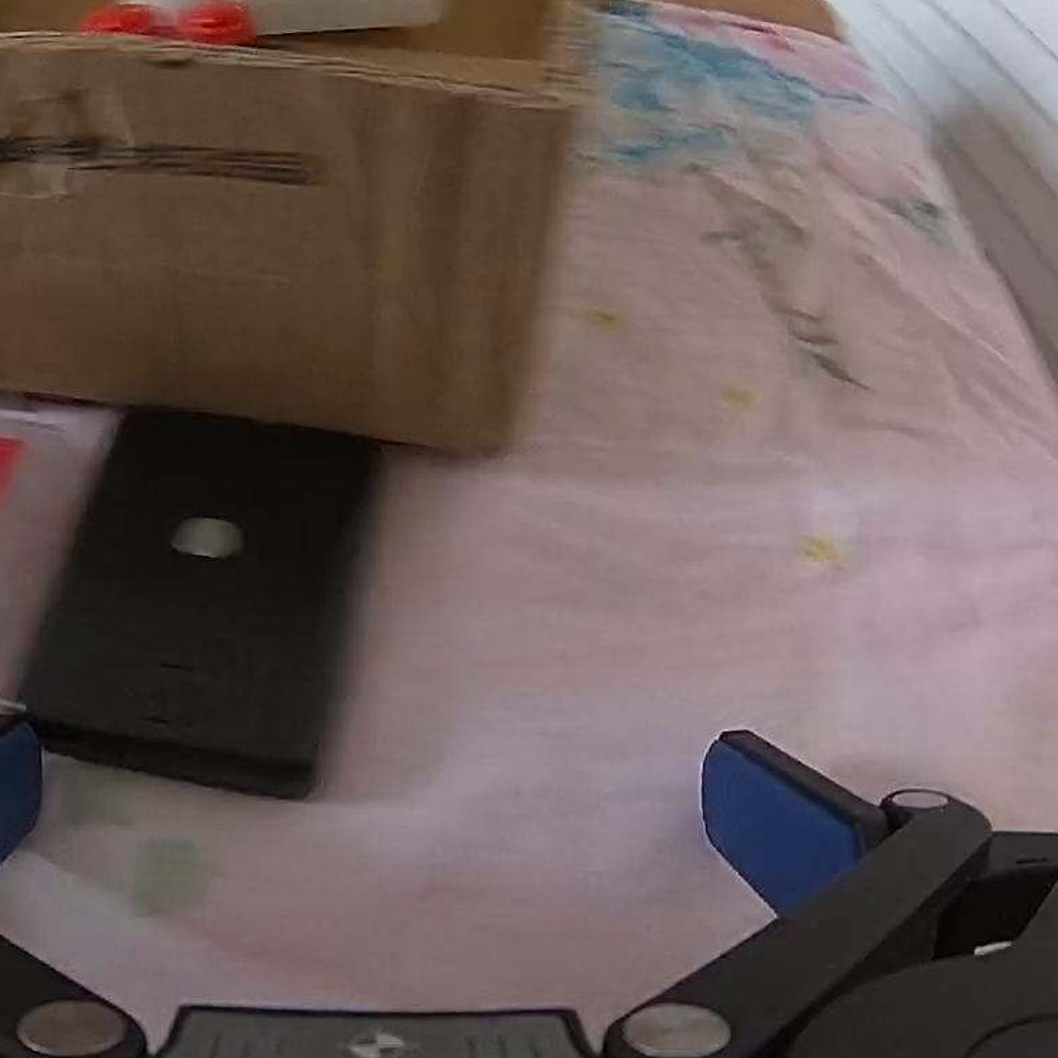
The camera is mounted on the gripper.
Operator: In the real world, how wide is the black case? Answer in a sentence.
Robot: The estimated width of the black case is 48 mm.
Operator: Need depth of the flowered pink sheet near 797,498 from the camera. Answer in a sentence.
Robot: The flowered pink sheet near 797,498 sits 188 mm from the camera.
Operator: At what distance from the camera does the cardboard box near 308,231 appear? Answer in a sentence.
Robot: From the lens, the cardboard box near 308,231 is about 151 mm away.
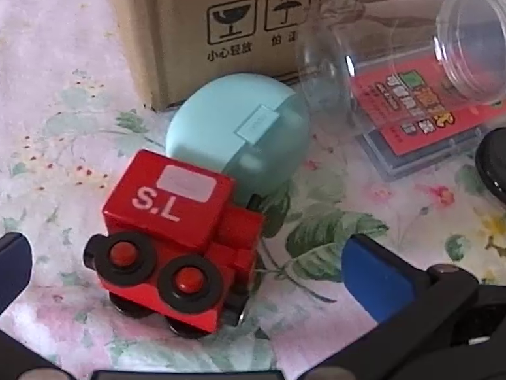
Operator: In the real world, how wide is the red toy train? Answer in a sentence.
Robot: The estimated width of the red toy train is 50 mm.
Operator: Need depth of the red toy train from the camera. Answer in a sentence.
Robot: The red toy train sits 141 mm from the camera.
